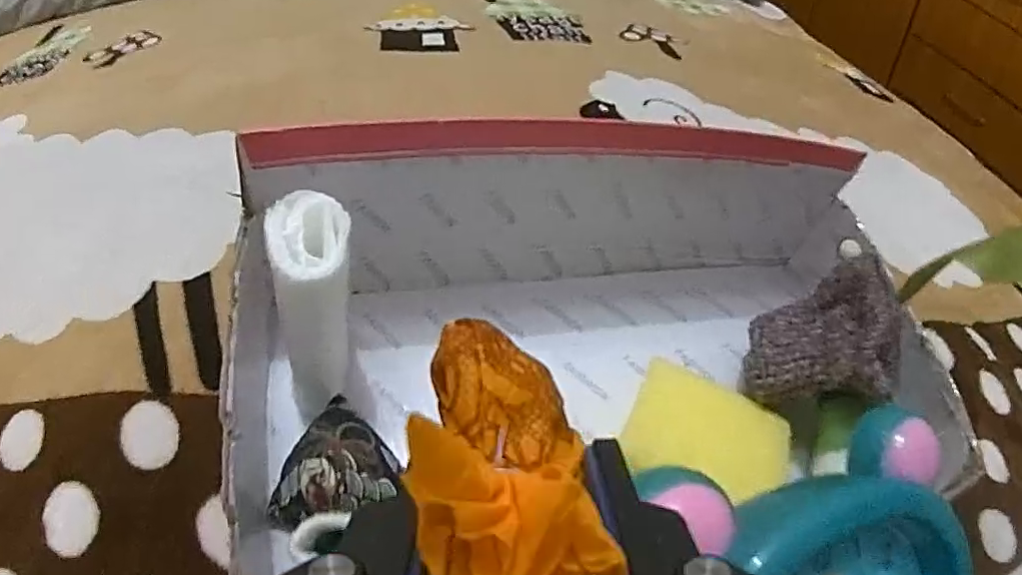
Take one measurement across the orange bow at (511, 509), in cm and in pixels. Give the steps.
True size ~ 2.7 cm
Endpoints: (416, 536), (587, 489)
Size in pixels = sqrt((587 - 416)**2 + (536 - 489)**2) = 177 px
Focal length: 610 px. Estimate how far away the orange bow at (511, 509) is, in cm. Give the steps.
Depth = focal length * true size / size in pixels = 610 * 2.7 / 177 = 9.3 cm
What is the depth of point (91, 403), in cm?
21.0
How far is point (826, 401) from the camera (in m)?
0.220
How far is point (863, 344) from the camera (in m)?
0.207
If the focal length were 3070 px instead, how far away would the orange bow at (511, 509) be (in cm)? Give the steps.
Depth = focal length * true size / size in pixels = 3070 * 2.7 / 177 = 46.8 cm
